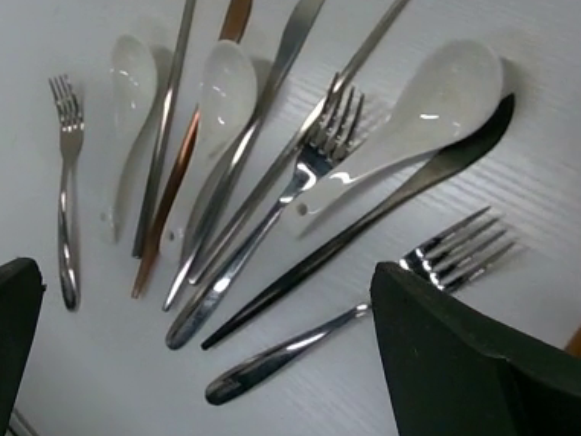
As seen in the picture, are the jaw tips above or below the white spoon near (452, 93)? The jaw tips appear below the white spoon near (452, 93) in the picture.
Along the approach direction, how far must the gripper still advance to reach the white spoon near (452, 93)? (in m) Around 0.131 m forward.
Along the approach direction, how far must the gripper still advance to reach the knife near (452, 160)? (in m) Around 0.115 m forward.
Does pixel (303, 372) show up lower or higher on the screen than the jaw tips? In the shot, pixel (303, 372) appears lower than the jaw tips.
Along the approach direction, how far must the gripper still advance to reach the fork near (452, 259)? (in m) Around 0.077 m forward.
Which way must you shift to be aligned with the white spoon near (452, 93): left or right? Hmm, right.
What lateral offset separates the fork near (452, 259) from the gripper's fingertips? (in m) Probably 0.111 m right.
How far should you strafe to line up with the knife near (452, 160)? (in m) Probably 0.112 m right.
